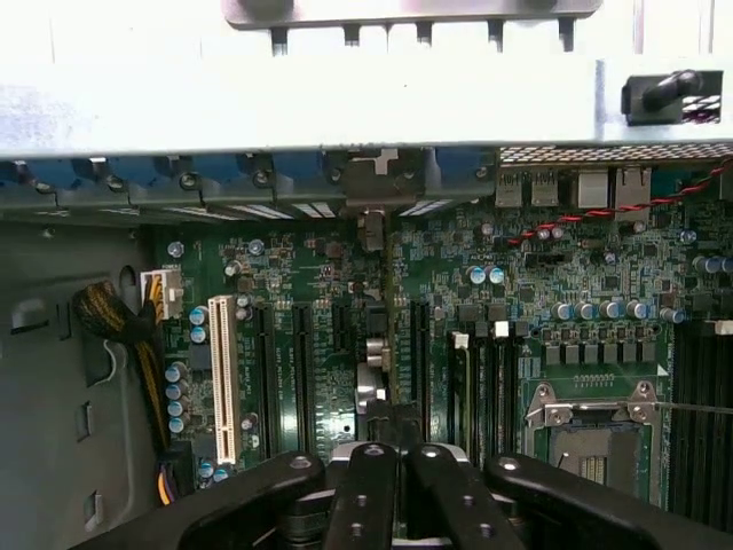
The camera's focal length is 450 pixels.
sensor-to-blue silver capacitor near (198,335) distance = 23.1 centimeters
